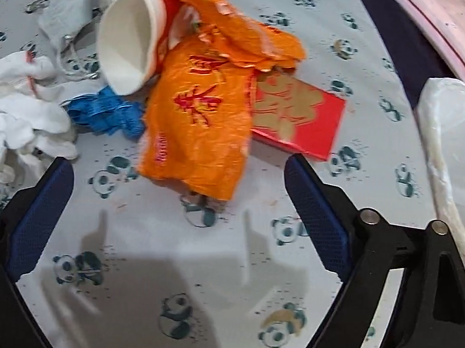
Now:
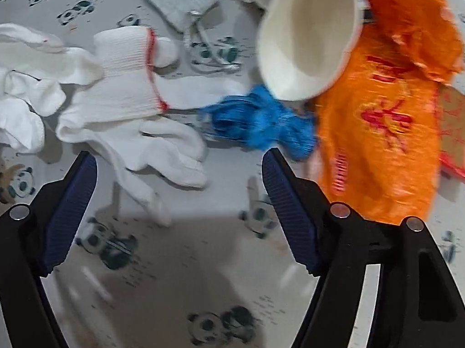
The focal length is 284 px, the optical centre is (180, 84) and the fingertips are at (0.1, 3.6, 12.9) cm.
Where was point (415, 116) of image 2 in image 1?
[225, 97]
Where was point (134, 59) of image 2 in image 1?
[19, 75]
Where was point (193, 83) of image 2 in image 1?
[62, 88]
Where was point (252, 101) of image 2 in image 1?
[94, 96]
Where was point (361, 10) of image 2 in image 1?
[160, 20]
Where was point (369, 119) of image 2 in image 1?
[180, 103]
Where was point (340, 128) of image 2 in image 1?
[161, 111]
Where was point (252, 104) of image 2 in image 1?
[92, 98]
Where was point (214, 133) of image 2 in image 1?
[72, 121]
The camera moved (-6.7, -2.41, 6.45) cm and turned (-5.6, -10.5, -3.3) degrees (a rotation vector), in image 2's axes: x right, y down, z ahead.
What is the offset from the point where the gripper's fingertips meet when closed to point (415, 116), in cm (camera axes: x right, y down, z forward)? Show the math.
Match in image 1: (225, 97)
Lens distortion: too large to triangulate
Estimated depth ~ 11.7 cm
Right of the camera ~ 13.2 cm
Down from the camera ~ 1.8 cm
From the fingertips = (right, down, depth) - fingertips = (13.2, 1.8, 11.7) - (0.1, 3.6, 12.9) = (13.1, -1.8, -1.2) cm
Between the fingers? no
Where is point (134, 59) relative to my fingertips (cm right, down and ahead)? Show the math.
Match in image 1: (19, 75)
Lens distortion: too large to triangulate
Estimated depth ~ 17.3 cm
Right of the camera = (x - centre x) * depth / focal length = (134 - 180) * 17.3 / 284 = -2.8 cm
Down from the camera = (y - centre y) * depth / focal length = (59 - 84) * 17.3 / 284 = -1.5 cm
From the fingertips = (right, down, depth) - fingertips = (-2.8, -1.5, 17.3) - (0.1, 3.6, 12.9) = (-2.9, -5.1, 4.4) cm
Between the fingers? no
